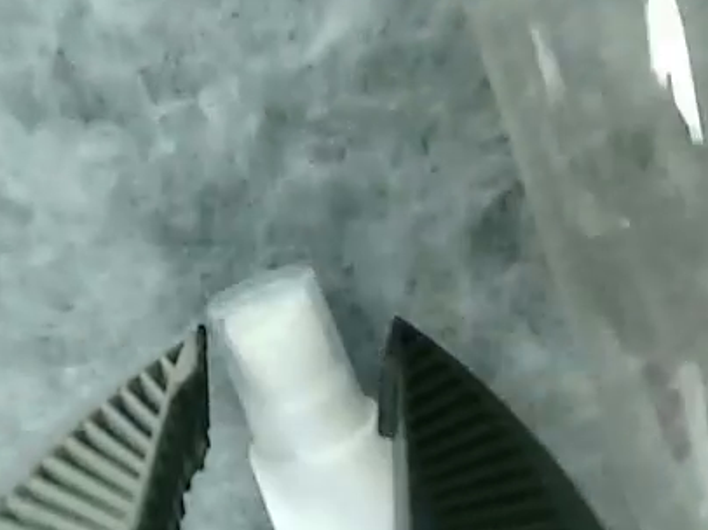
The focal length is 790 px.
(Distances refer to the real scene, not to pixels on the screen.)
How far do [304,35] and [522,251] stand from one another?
0.046 meters

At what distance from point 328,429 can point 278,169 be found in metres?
0.038

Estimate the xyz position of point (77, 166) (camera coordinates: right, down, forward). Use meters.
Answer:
(-0.040, -0.014, 0.113)

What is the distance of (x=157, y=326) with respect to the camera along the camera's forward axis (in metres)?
0.120

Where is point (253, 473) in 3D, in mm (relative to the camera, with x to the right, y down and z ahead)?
(-16, 34, 128)

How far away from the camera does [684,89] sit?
0.117 metres

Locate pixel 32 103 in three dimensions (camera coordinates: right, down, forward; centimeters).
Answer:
(-4.6, -2.3, 11.0)

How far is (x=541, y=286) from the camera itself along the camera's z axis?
0.123 meters

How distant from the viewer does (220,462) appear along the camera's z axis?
12.7 centimetres

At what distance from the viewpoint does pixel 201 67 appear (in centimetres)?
11.0

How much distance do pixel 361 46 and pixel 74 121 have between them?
0.140 ft

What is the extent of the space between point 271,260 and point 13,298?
0.040m

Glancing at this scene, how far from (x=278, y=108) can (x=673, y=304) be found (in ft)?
0.222

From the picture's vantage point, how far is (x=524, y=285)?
12.3 cm

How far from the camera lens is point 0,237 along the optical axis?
4.51 inches

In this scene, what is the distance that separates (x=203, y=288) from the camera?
0.119m

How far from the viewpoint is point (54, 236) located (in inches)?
4.53

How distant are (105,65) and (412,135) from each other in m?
0.045
